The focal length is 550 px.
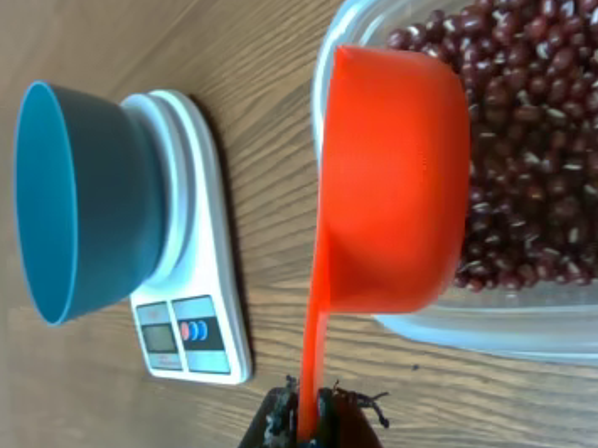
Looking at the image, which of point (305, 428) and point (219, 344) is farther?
point (219, 344)

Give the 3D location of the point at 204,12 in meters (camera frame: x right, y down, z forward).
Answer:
(-0.069, -0.155, 0.403)

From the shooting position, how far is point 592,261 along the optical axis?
154 millimetres

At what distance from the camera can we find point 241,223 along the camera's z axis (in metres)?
0.373

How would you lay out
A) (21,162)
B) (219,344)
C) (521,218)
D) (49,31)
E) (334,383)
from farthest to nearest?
(49,31)
(21,162)
(219,344)
(334,383)
(521,218)

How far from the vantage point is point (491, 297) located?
0.588 feet

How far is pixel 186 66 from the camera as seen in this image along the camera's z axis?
42.8 cm

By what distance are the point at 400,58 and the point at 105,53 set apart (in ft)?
1.732

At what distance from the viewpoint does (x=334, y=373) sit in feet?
1.001

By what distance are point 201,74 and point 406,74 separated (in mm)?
325

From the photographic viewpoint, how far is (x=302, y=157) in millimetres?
319

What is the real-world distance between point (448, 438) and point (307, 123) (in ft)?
0.592

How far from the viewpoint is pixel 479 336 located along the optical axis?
148 millimetres

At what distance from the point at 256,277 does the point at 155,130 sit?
0.121 metres

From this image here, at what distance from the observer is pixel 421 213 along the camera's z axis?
10.3cm

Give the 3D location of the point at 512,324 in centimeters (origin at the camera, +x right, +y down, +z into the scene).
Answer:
(5.6, 2.6, 14.0)

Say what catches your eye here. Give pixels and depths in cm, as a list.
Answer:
- orange scoop [393,170]: 10.2 cm

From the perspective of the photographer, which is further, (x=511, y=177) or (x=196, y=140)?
(x=196, y=140)
